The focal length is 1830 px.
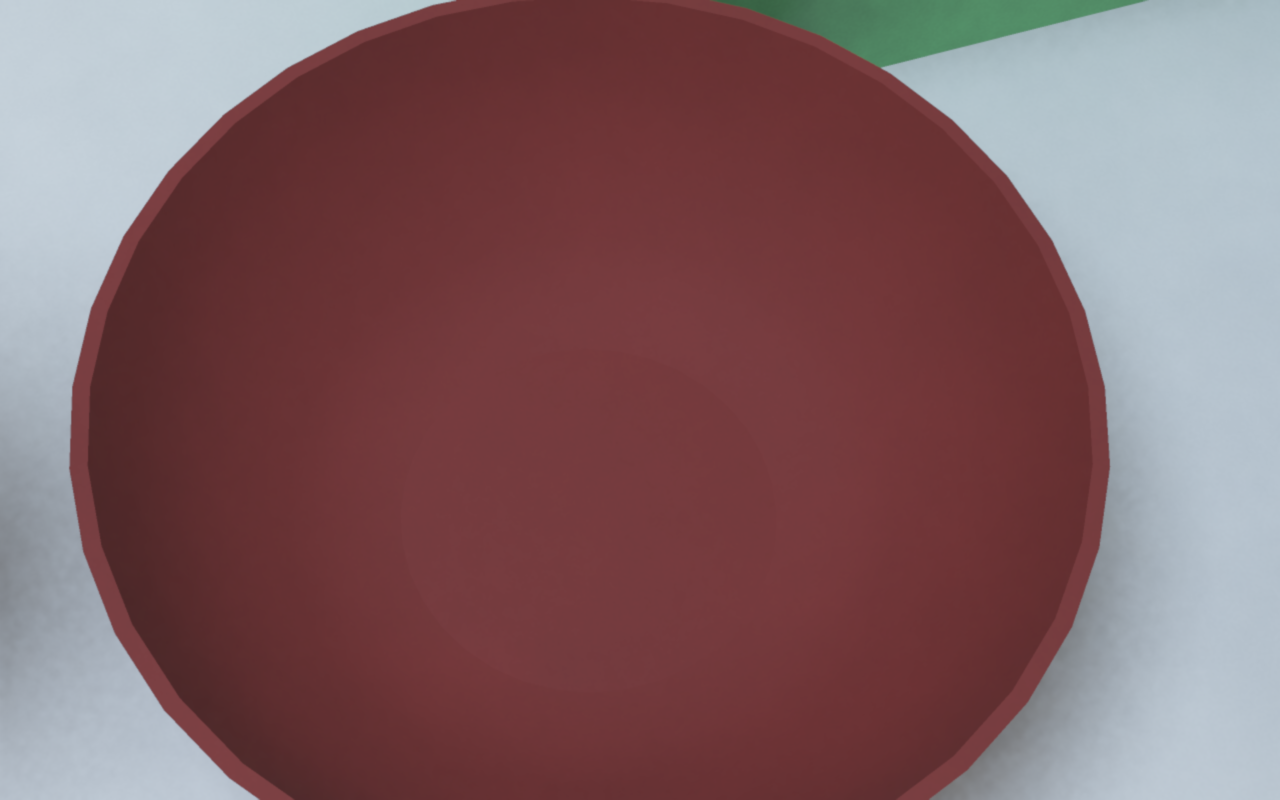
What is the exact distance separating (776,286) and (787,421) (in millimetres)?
28

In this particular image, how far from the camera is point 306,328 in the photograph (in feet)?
1.182

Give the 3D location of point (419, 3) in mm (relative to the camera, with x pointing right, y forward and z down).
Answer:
(-51, 425, -92)

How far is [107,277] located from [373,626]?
81mm

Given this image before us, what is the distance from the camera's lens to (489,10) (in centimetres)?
35.4

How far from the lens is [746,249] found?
376 mm

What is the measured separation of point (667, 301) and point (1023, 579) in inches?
4.02

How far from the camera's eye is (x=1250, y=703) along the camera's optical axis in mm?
354

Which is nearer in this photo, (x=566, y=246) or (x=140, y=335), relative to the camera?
(x=140, y=335)

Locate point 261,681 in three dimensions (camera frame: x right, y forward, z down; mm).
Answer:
(-65, 317, 49)

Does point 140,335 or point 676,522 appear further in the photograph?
point 676,522

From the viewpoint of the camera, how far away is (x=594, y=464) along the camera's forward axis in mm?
367

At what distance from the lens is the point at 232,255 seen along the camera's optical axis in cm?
34.7

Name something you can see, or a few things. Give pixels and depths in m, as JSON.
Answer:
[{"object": "bowl", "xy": [589, 420], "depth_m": 0.371}]

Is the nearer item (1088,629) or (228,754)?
(228,754)

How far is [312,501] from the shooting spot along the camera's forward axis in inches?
13.92

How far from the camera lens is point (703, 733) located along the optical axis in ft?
1.107

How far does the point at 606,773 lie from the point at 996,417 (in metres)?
0.097
